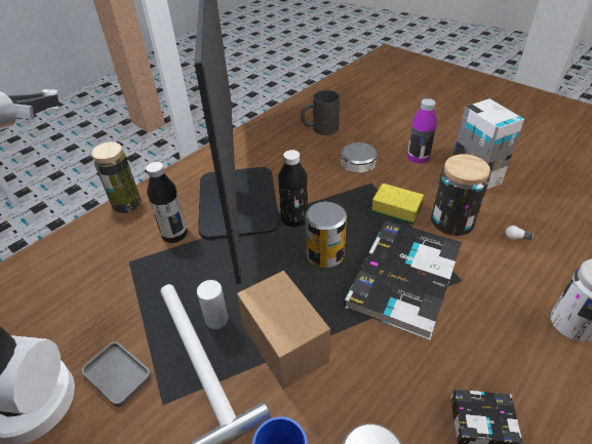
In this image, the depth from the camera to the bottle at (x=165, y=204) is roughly eighty-seven centimetres.
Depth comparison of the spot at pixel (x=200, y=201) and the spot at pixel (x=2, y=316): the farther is the spot at pixel (x=200, y=201).
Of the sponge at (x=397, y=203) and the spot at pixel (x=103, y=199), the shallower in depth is the sponge at (x=397, y=203).
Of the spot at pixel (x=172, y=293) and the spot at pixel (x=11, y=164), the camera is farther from the spot at pixel (x=11, y=164).
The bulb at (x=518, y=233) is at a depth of ninety centimetres.
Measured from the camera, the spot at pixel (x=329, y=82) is one hundred forty-two centimetres away.
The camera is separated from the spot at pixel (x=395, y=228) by ninety-two centimetres.
